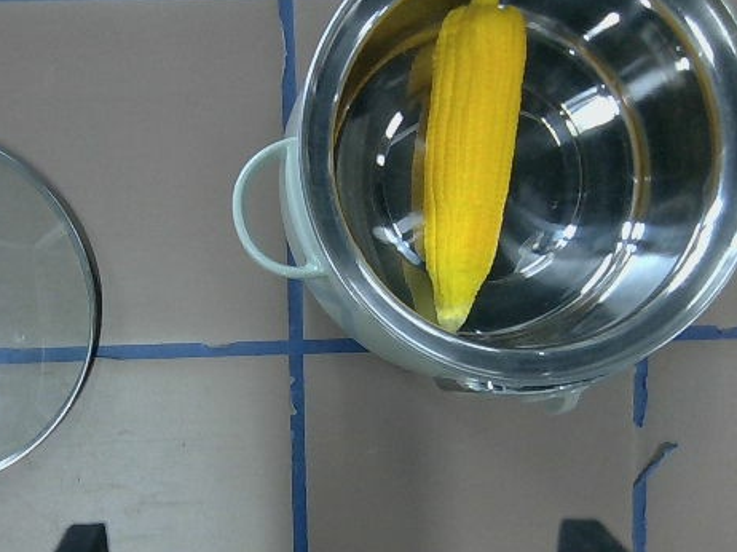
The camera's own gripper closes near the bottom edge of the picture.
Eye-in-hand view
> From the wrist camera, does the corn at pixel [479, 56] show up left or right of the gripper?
Easy: right.
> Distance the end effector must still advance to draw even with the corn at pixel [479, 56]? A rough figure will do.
Close to 286 mm.
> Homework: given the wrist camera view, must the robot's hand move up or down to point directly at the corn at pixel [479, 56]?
Shift up.
